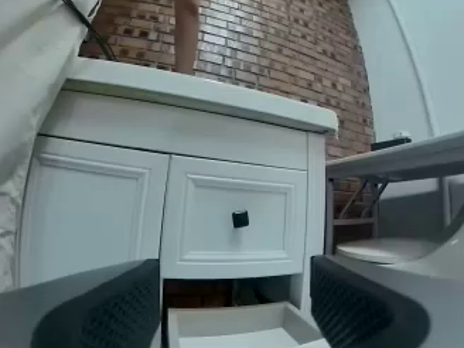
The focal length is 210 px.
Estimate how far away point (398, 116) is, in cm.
104.9
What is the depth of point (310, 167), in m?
0.461
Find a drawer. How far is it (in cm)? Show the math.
Location: (203, 245)
Endpoints: (230, 277), (240, 164)
Apparent size = √((240 − 230)² + (277 − 164)²) = 113 px
True size ≈ 21.9 cm
Distance from the camera = focal length × true size ÷ apparent size = 210 × 21.9 ÷ 113 = 40.7 cm
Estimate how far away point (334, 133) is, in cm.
47.8
